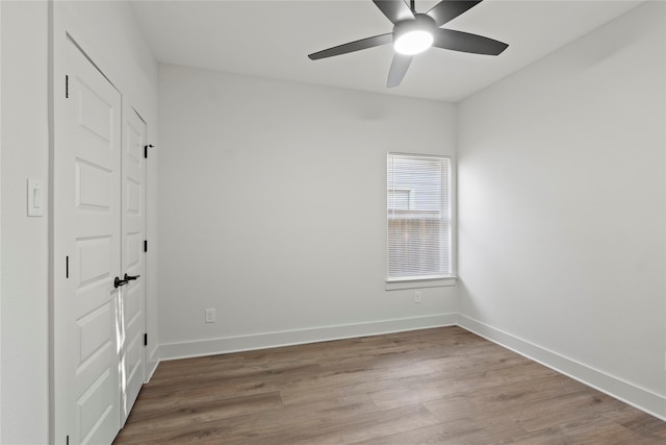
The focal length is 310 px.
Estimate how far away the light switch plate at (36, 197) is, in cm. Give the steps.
Endpoints: (35, 178), (35, 216)
Real size ~ 13.6 cm
Size in the image = 216 - 178 = 38 px
Distance = focal length * real size / size in the image = 310 * 13.6 / 38 = 110.9 cm
